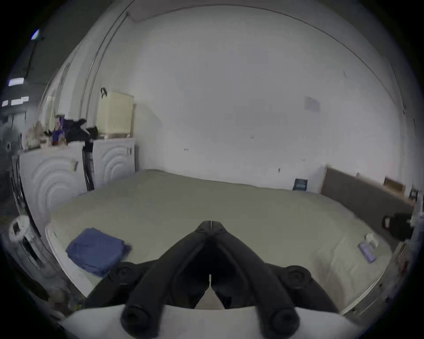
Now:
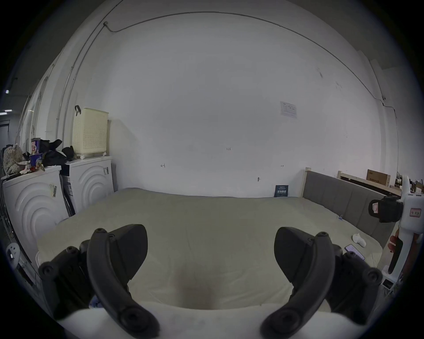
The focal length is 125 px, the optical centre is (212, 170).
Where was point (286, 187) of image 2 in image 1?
[305, 181]
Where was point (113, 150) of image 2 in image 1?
[137, 133]
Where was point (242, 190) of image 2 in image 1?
[262, 180]
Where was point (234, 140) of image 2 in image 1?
[258, 129]
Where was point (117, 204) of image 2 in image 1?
[138, 181]
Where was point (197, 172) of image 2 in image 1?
[219, 157]
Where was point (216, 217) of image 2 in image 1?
[236, 200]
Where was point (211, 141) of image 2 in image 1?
[235, 128]
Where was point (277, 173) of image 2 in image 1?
[298, 167]
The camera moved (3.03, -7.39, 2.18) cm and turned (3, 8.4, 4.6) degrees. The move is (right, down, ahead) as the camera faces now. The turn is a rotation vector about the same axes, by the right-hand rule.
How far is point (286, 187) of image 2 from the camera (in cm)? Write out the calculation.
In image 1: (305, 181)
Lens distortion: too large to triangulate
Estimated depth ≈ 124.7 cm
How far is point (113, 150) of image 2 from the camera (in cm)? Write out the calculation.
In image 1: (137, 133)
Lens distortion: too large to triangulate
Estimated depth ≈ 115.5 cm
